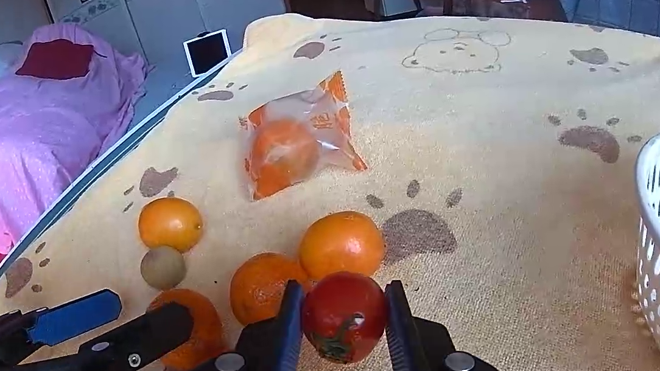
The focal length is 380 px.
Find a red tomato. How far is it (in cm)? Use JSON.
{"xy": [343, 312], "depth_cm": 11.0}
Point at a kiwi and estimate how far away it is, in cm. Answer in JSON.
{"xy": [164, 266], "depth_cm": 20.5}
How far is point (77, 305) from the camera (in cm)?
16.3
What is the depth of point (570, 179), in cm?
20.2
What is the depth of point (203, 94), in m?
0.422
